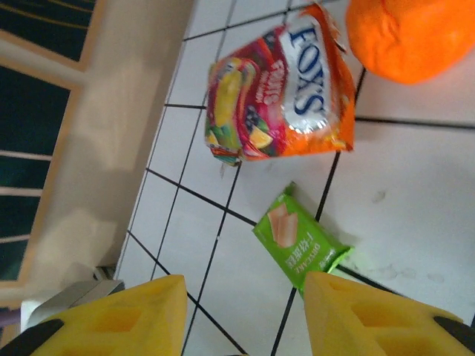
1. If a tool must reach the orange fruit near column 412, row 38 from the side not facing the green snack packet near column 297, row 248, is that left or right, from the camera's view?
Right.
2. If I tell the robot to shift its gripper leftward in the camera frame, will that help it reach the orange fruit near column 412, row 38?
No.
